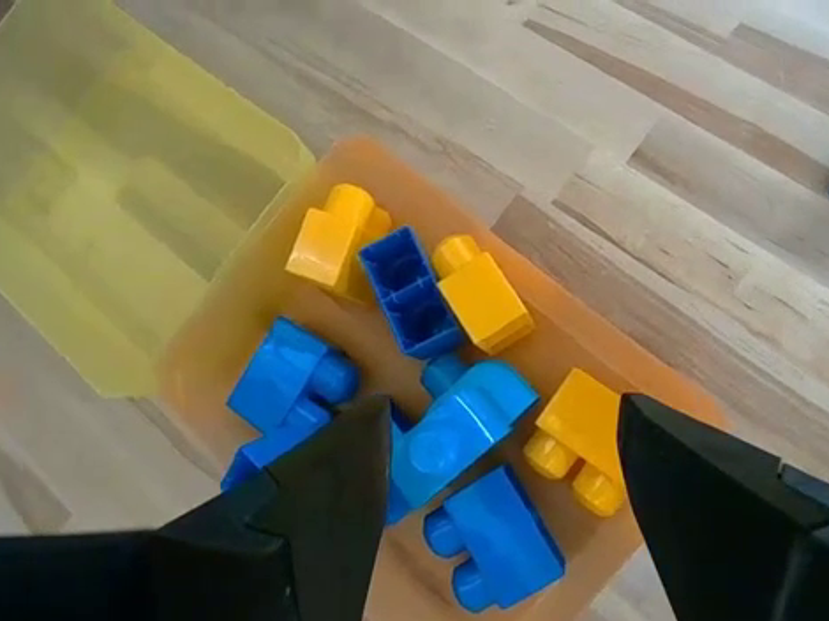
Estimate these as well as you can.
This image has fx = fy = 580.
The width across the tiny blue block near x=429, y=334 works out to 3.1 centimetres.
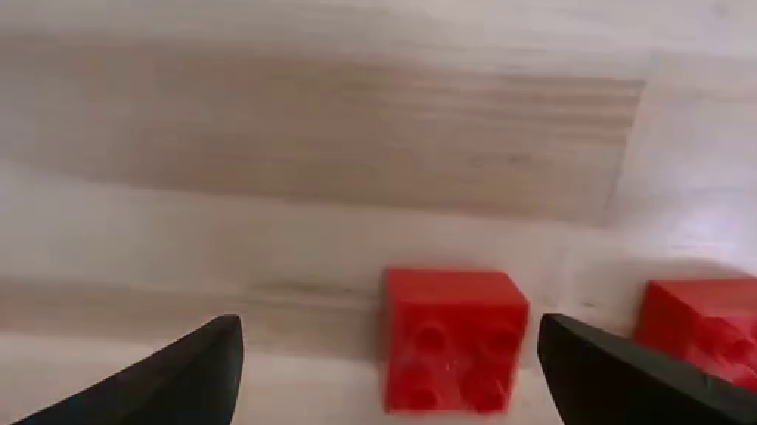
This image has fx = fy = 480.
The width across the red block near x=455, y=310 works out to 3.2 centimetres.
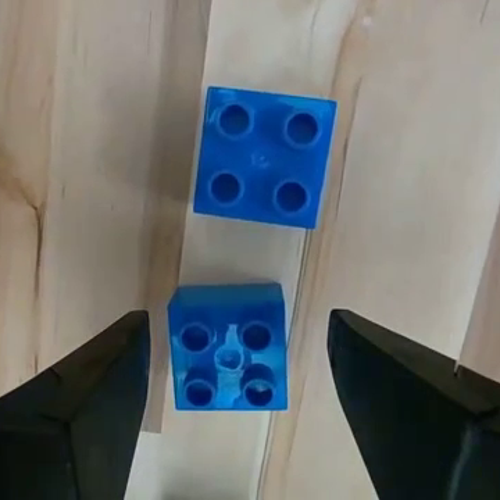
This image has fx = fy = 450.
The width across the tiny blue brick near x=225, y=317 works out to 3.0 centimetres.
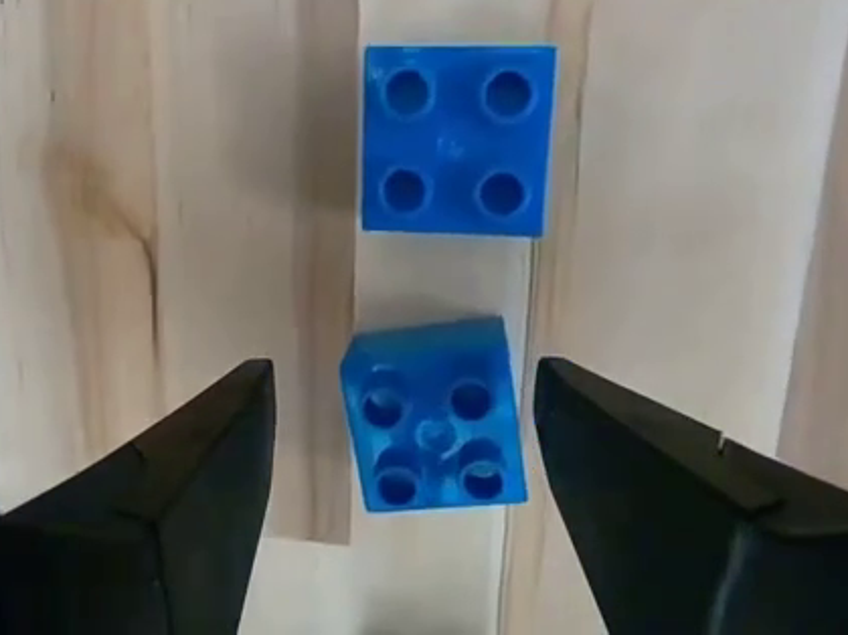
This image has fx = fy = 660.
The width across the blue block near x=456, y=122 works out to 3.0 centimetres.
